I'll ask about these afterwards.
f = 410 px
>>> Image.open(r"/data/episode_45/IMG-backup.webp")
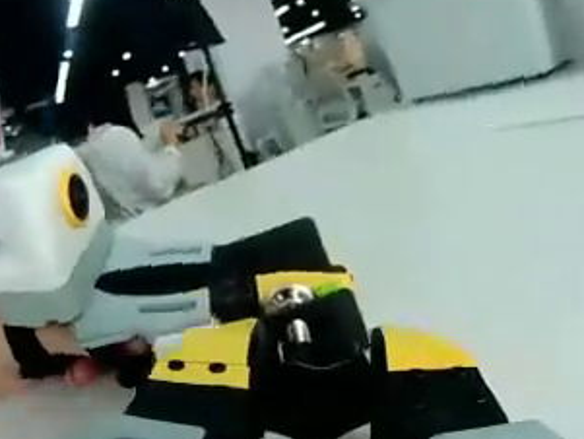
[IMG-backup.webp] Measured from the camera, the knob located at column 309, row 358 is 4.1in away.
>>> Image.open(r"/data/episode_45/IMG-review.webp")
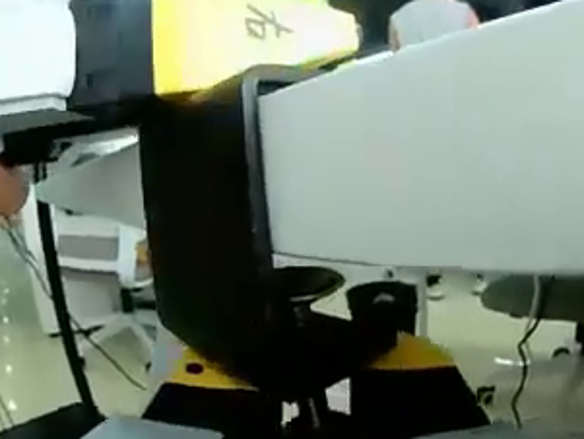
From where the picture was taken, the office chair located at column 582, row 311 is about 27.9in away.
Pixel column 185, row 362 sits 3.5in from the camera.
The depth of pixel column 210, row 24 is 2.9in.
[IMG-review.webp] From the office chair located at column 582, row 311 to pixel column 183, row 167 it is 36.5in.
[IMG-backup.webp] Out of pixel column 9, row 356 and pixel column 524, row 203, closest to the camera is pixel column 9, row 356.
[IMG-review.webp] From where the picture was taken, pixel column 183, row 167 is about 3.0in away.
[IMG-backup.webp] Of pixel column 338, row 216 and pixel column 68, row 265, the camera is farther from pixel column 338, row 216.
